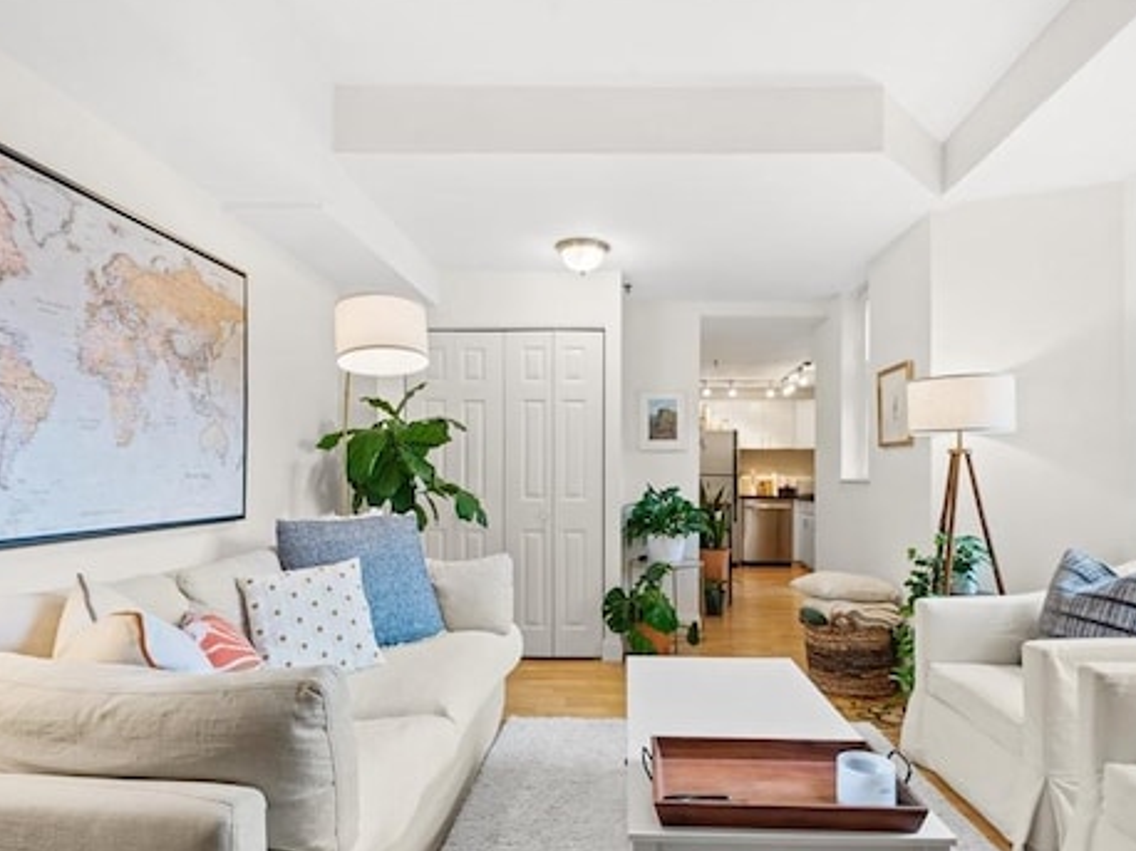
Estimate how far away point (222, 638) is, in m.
1.991
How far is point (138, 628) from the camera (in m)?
1.512
